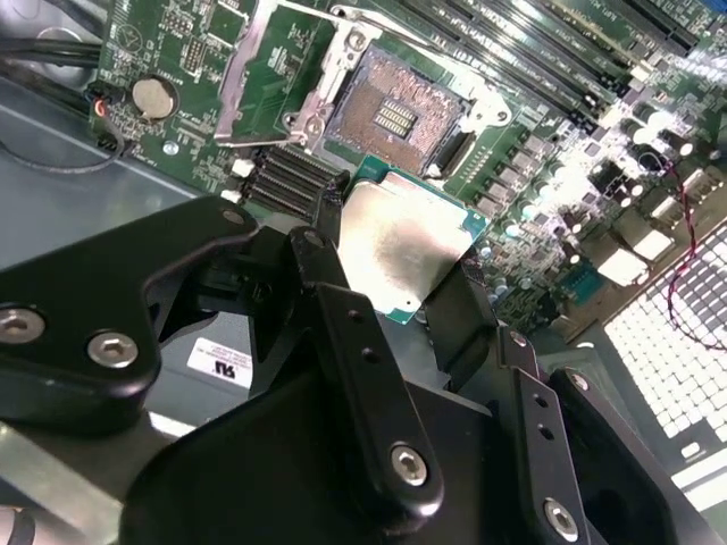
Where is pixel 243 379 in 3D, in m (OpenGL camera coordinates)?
(-0.049, -0.045, -0.185)

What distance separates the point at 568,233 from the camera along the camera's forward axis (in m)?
0.271

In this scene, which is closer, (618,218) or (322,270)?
(322,270)

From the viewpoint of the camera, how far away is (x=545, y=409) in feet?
0.303

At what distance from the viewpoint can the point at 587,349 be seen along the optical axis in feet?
0.857

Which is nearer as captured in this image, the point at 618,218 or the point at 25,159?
the point at 25,159

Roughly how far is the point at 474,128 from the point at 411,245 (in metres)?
0.115

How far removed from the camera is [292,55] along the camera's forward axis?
21.7 cm

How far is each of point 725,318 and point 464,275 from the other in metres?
0.148

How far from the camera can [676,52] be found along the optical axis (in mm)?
205

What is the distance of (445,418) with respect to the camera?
0.282ft

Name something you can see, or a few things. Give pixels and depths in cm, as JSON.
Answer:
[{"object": "cpu cover", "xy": [233, 80], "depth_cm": 16.9}]

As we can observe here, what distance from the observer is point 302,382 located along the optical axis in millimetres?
78

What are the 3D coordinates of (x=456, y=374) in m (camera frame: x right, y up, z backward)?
(0.027, -0.030, -0.129)

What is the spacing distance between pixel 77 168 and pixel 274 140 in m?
0.096

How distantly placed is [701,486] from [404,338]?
0.491ft

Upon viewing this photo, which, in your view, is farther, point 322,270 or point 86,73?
point 86,73

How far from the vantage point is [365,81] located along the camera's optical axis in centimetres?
21.8
